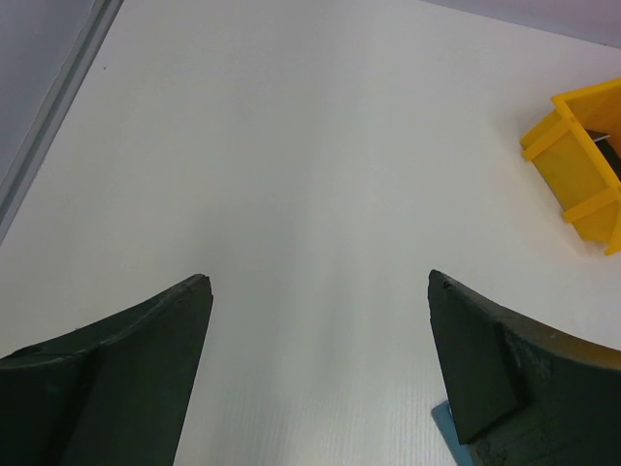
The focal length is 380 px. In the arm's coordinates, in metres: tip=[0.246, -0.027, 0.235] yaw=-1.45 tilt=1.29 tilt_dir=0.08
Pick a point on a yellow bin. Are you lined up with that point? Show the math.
Yellow bin: at (559, 146)
Spot straight below the gripper: (283, 350)
Offset right in the picture ≈ 0.301 m
Offset up in the picture ≈ 0.223 m
Picture right, in the arm's axes = (cos(yaw), sin(yaw)) = (cos(-1.45), sin(-1.45)) = (0.121, -0.993)
Picture up, in the arm's axes = (-sin(yaw), cos(yaw)) = (0.993, 0.121)
Move = offset right * picture right + offset up * picture up = 0.301 * (0.121, -0.993) + 0.223 * (0.993, 0.121) = (0.258, -0.272) m
Target = tip + move = (0.246, -0.027) + (0.258, -0.272) = (0.504, -0.299) m
Distance to move = sqrt(0.258^2 + (-0.272)^2) = 0.375 m
Lined up (within 0.02 m)? 0.375 >= 0.02, so no
